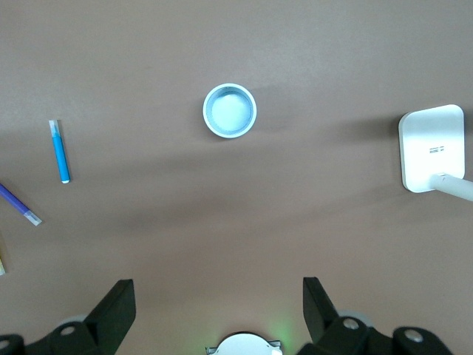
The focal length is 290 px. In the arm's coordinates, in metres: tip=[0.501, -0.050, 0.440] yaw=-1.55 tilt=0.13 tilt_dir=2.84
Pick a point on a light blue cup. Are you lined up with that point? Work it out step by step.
Light blue cup: pixel (229, 105)
Going straight down, the gripper lands at: (239, 157)
Error right in the picture ≈ -0.018 m
Error up in the picture ≈ 0.105 m
Picture right, in the arm's axes = (cos(yaw), sin(yaw)) = (cos(-1.55), sin(-1.55)) = (0.021, -1.000)
Picture up, in the arm's axes = (-sin(yaw), cos(yaw)) = (1.000, 0.021)
Move = error right × picture right + error up × picture up = -0.018 × (0.021, -1.000) + 0.105 × (1.000, 0.021) = (0.105, 0.020) m
Target = tip + move = (0.501, -0.050) + (0.105, 0.020) = (0.606, -0.030) m
Length of the move = √(0.105² + 0.020²) = 0.107 m
Lined up (within 0.02 m)? 0.107 ≥ 0.02, so no
